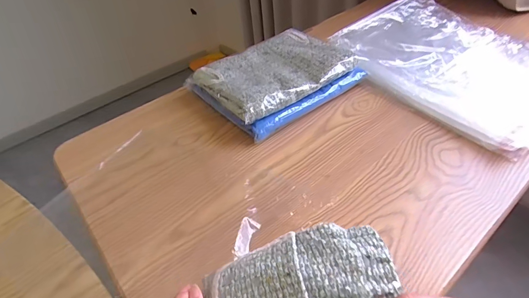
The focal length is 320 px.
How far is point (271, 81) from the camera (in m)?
0.611
